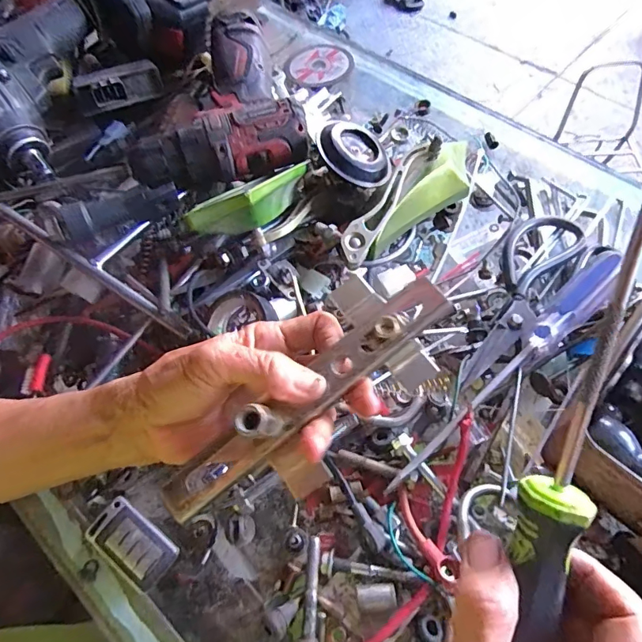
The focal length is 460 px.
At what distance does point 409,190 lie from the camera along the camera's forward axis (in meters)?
0.375

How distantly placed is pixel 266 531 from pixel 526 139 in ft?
1.405

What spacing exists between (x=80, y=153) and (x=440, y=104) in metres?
0.372

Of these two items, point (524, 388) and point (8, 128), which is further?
point (8, 128)

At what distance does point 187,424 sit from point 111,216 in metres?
0.191

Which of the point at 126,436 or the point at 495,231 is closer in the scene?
the point at 126,436

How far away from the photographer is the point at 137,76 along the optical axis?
0.447 m

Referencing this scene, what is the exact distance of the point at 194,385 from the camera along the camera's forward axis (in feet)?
0.790

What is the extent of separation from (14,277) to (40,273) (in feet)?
0.080

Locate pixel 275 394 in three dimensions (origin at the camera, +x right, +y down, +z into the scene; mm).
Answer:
(-23, 37, 233)

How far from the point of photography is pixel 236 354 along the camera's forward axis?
238mm

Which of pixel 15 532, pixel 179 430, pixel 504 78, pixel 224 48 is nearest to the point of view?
pixel 179 430

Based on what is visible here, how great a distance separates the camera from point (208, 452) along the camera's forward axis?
0.795ft

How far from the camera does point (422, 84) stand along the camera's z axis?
20.38 inches

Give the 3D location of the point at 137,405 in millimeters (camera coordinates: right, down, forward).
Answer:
(-104, 48, 262)

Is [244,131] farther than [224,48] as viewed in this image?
No

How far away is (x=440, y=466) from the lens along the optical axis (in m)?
0.323

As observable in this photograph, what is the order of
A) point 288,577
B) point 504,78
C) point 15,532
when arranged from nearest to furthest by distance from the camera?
point 288,577 → point 15,532 → point 504,78

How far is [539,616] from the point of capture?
0.621 ft

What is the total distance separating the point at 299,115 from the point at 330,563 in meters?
0.328

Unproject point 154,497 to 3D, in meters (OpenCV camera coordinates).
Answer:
(-0.119, 0.127, 0.332)

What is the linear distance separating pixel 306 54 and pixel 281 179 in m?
0.305

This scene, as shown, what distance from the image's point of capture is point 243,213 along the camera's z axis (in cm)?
30.5
